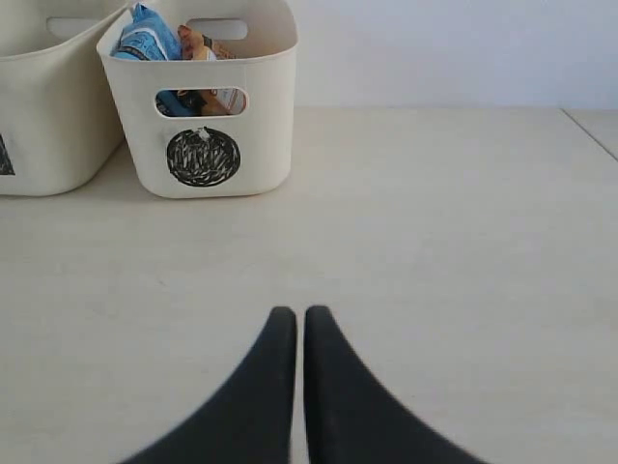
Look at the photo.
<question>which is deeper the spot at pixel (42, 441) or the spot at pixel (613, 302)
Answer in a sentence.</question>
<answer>In this photo, of the spot at pixel (42, 441) and the spot at pixel (613, 302), the more distant one is the spot at pixel (613, 302).</answer>
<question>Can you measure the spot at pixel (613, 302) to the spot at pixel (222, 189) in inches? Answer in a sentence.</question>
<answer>Between the spot at pixel (613, 302) and the spot at pixel (222, 189), the distance is 13.7 inches.</answer>
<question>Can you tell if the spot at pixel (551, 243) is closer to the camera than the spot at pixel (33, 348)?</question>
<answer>nope</answer>
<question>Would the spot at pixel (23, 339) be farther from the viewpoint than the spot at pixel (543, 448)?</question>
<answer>yep</answer>
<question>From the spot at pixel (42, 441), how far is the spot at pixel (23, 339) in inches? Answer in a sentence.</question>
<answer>The 3D distance between the spot at pixel (42, 441) and the spot at pixel (23, 339) comes to 3.4 inches.</answer>
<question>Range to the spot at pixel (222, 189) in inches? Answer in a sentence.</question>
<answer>Seen from the camera, the spot at pixel (222, 189) lies at a depth of 18.7 inches.</answer>
